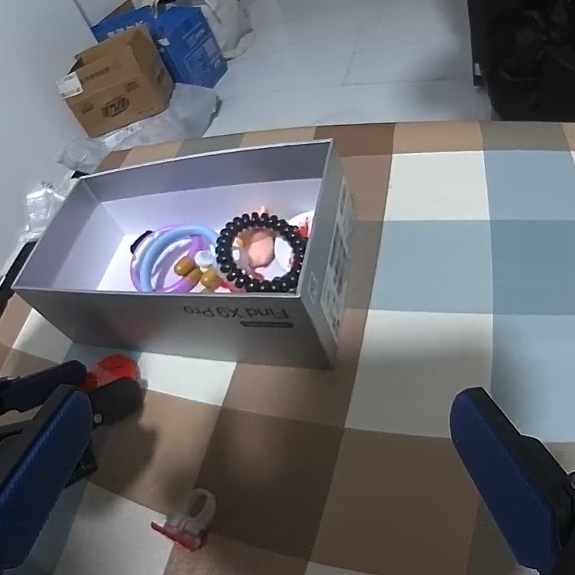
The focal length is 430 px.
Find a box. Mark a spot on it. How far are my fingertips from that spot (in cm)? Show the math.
Where the fingertips would meet: at (276, 383), depth: about 12.9 cm
Box: at (165, 191), depth: about 27.5 cm
Forward = object depth - fingertip depth = 27.5 - 12.9 = 14.6 cm
Right of the fingertips: about -7.1 cm
Down from the fingertips: about -8.5 cm
Straight-line distance = sqrt(forward^2 + right^2 + down^2) = sqrt(14.6^2 + (-7.1)^2 + (-8.5)^2) = 18.3 cm
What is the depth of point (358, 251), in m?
0.24
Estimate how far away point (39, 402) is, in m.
0.21
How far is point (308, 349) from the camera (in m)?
0.19
